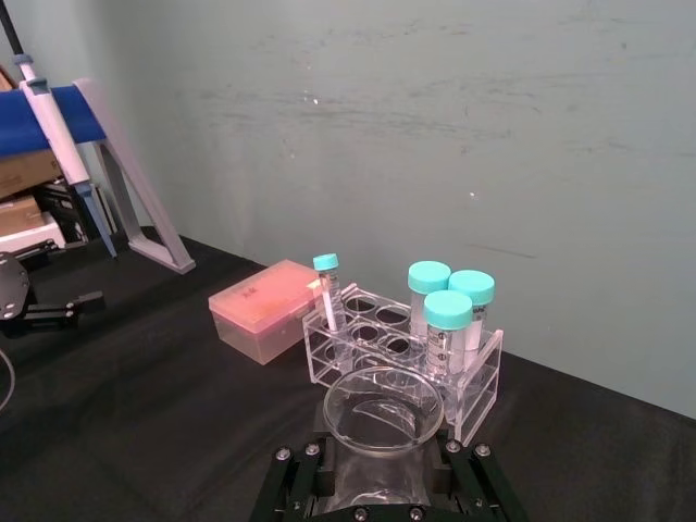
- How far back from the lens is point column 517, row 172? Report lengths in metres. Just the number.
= 0.624
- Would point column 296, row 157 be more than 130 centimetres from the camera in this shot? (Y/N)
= N
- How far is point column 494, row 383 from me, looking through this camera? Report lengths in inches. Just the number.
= 14.7
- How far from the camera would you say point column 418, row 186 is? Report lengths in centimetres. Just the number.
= 74.1
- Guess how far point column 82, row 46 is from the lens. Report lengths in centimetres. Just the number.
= 128.3
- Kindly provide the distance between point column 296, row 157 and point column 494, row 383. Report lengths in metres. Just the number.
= 0.662
